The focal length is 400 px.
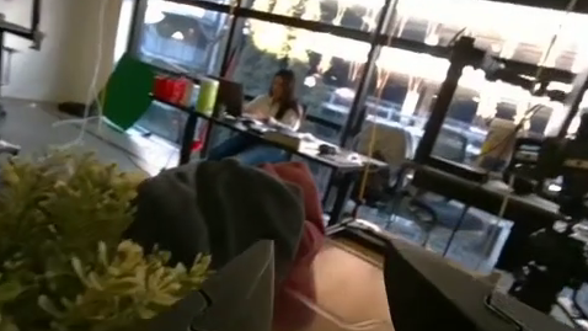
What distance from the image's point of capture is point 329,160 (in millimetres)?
2221

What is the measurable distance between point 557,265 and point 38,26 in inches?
122.08

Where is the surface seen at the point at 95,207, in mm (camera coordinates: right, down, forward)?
(-73, 15, 142)

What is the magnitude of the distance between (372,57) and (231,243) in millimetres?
3619

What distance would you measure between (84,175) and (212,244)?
15.0cm

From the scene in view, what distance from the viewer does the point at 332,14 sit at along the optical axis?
381.2 cm

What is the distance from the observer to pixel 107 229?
0.453 feet

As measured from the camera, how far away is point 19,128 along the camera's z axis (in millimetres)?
3566

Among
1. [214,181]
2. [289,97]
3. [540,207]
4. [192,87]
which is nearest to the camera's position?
[214,181]

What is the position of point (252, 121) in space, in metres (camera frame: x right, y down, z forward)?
(-0.276, -0.290, 2.655)

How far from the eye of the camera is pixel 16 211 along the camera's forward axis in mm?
128

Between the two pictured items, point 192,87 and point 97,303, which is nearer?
point 97,303

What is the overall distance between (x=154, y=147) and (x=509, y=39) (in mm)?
3294

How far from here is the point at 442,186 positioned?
122.1 centimetres

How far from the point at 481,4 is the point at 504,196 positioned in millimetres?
2845

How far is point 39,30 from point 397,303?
3.196 m

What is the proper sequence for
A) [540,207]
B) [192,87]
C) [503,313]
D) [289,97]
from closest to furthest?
1. [503,313]
2. [540,207]
3. [192,87]
4. [289,97]

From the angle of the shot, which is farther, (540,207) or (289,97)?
(289,97)

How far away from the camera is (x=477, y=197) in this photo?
1.148 meters

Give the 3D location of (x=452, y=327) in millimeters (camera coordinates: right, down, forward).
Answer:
(28, 29, 70)

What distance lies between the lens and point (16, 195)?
13.4 cm

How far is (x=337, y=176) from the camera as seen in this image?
8.148 ft

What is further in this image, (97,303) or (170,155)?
(170,155)
